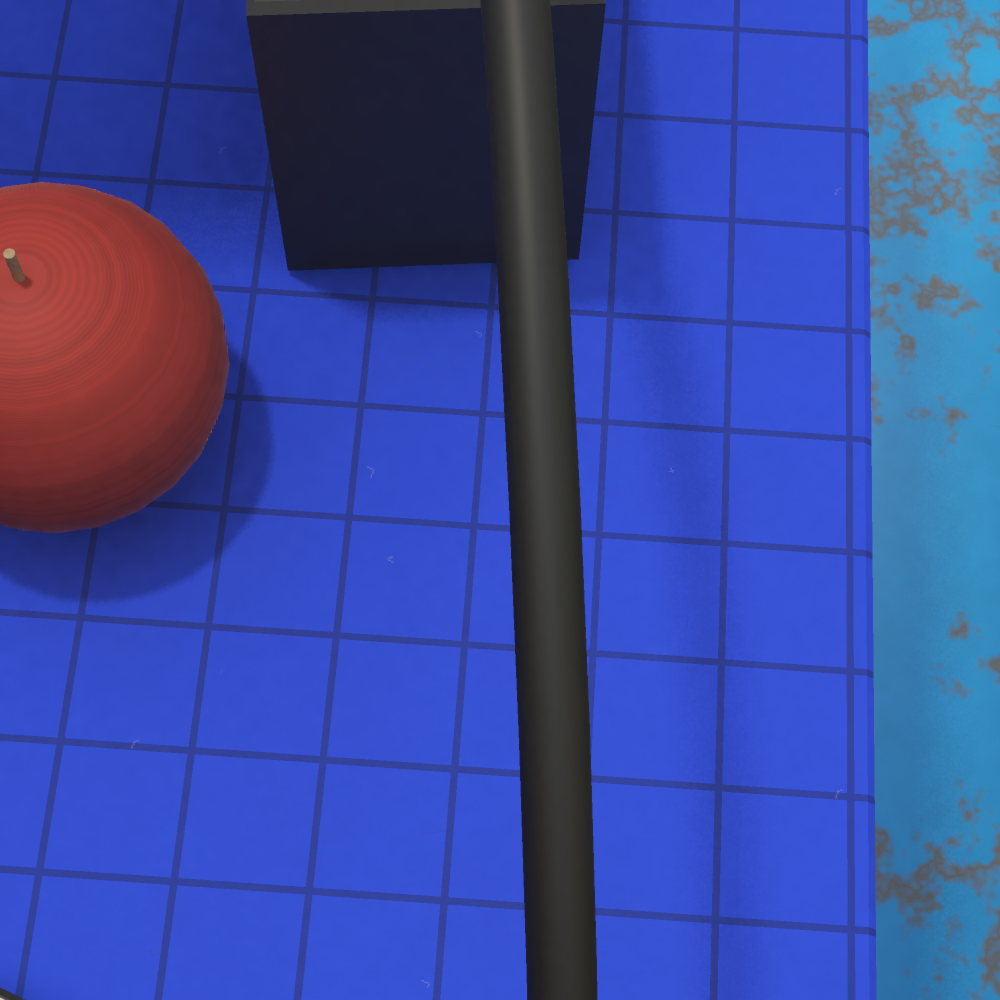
The point at <938, 177> lies at roughly 136.3 centimeters from the camera.
A straight line from the point at <938, 177> to the point at <273, 76> would be 100.4 centimeters long.
The picture puts the point at <454, 185> at a depth of 47.7 centimeters.
From where the picture was taken, the point at <914, 726> is about 120.4 centimeters away.
